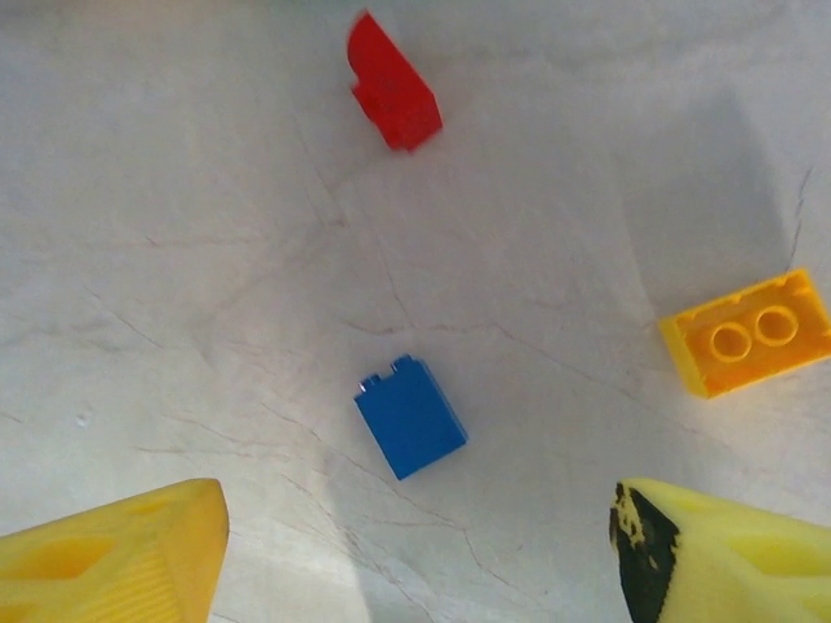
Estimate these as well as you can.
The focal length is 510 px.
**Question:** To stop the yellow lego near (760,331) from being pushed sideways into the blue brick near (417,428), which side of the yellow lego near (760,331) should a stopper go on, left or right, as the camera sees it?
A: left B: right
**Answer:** A

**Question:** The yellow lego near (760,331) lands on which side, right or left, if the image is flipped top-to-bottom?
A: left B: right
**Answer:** B

